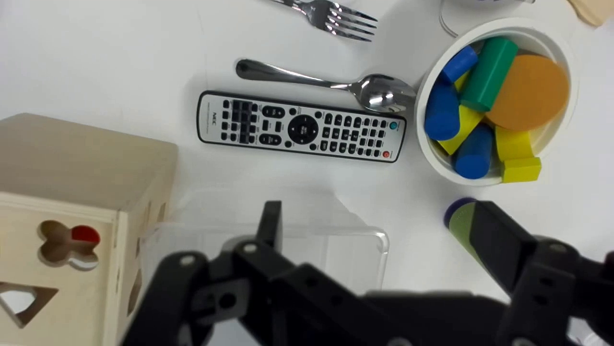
Looking from the camera, where would a wedge on the spoon at 382,92 stop it from drifting sideways into the remote at 250,121, right or left?
Answer: Left.
Once the picture is given a quarter turn to the right, is the spoon at 382,92 positioned higher or lower than the remote at 250,121?
Answer: Lower.
